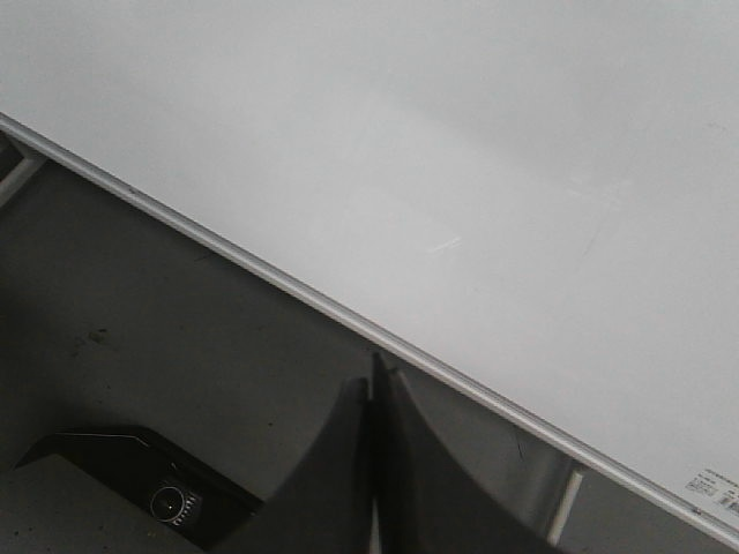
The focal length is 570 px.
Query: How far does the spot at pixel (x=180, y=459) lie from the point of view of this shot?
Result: 102.1 cm
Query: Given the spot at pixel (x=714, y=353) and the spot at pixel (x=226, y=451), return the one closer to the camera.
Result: the spot at pixel (x=714, y=353)
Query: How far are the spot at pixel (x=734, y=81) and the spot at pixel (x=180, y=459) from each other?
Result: 99.8 cm
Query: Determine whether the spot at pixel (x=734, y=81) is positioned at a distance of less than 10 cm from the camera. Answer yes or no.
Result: no
